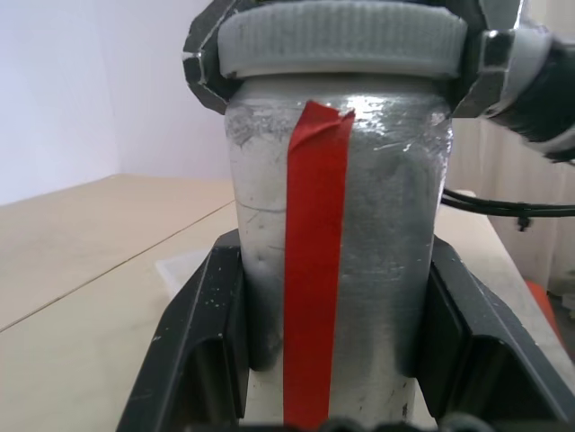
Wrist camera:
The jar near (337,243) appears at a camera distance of 60 mm.
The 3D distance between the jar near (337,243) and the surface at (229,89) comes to 36 mm.
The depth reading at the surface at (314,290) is 63 mm.
